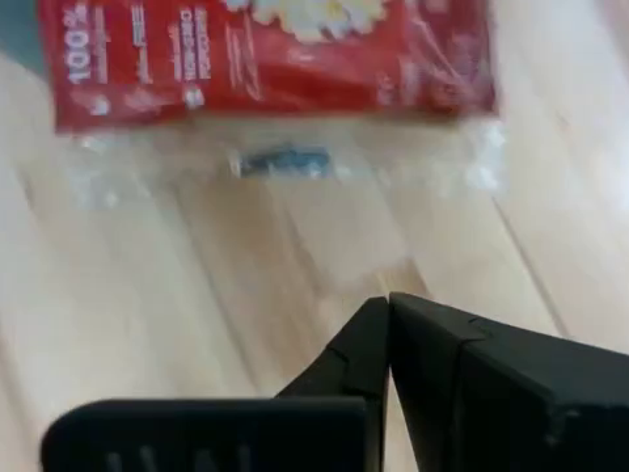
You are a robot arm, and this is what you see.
Find the distance between point (467, 290) and the camera. Tell me briefly.
Answer:
6.3 inches or so.
Camera distance of point (55, 197)? Tell me briefly.
Answer:
Somewhere near 6.7 inches.
Work out how far point (589, 119) is from the camera's viewpoint. Tell me briefly.
Answer:
Around 6.7 inches.
What distance is point (399, 434) from the camera at? Tell me briefly.
Answer:
The depth is 6.0 inches.
